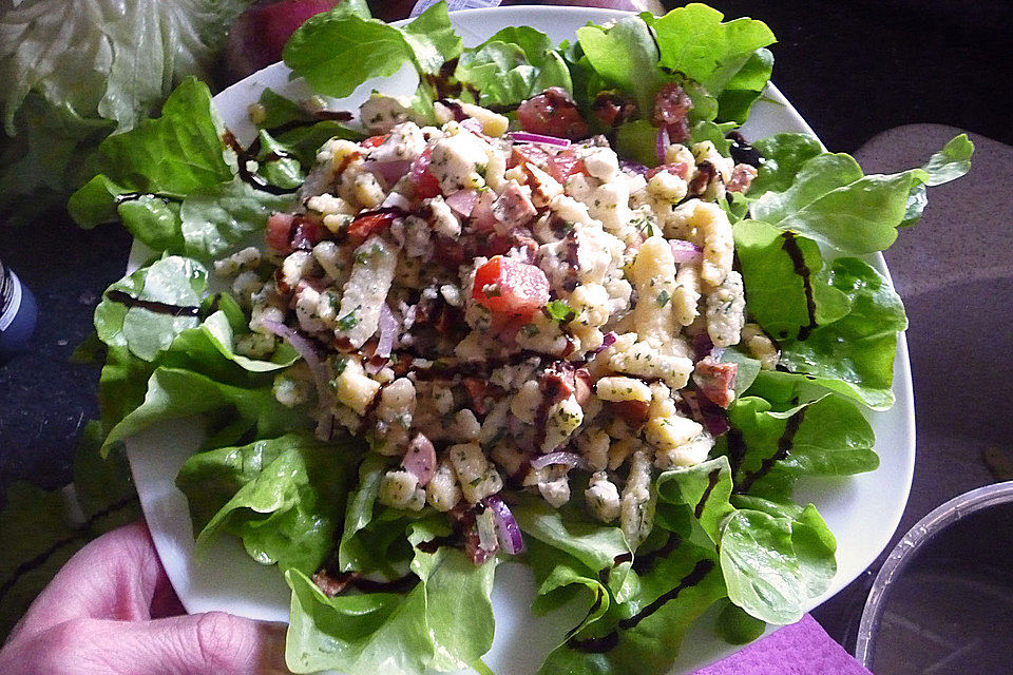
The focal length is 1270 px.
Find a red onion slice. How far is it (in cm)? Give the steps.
Location: (307, 358)
Edges: (273, 321), (333, 402)
Apparent size = √((333 − 273)² + (402 − 321)²) = 101 px
Physical size ≈ 3.4 cm
Distance = focal length × physical size / apparent size = 1270 × 3.4 / 101 = 42.8 cm
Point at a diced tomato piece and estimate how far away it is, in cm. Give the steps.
Location: (511, 286)
Edges: (475, 281), (548, 292)
Apparent size = √((548 − 475)² + (292 − 281)²) = 74 px
Physical size ≈ 2.4 cm
Distance = focal length × physical size / apparent size = 1270 × 2.4 / 74 = 41.2 cm
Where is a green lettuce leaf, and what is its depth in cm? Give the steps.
Location: (844, 193)
Edges: (749, 195), (967, 170)
Apparent size = √((967 − 749)² + (195 − 170)²) = 219 px
Physical size ≈ 7.9 cm
Distance = focal length × physical size / apparent size = 1270 × 7.9 / 219 = 45.8 cm
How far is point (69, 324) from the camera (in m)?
0.56
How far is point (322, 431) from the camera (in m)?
0.42
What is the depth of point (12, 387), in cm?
55.0
